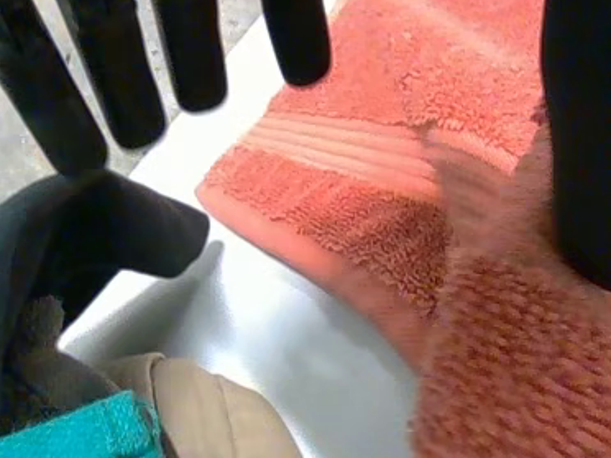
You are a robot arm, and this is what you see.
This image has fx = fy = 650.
Q: is the camera less than 48 cm away from the surface at (215, 279)
A: Yes.
Q: Taking depth into account, what's the distance between the surface at (372, 435) and the surface at (0, 360)? Use a full sentence.
A: The surface at (372, 435) and the surface at (0, 360) sit about 10.7 cm from each other.
Q: From where this photo was taken, how far away is the surface at (120, 348)? Use a full sentence.
A: From the viewpoint of this photo, the surface at (120, 348) is 31.2 cm away.
Q: Which is nearest the camera out of the surface at (225, 258) and the surface at (0, 360)? Use a full sentence.
A: Of the surface at (225, 258) and the surface at (0, 360), the shallower in depth is the surface at (0, 360).
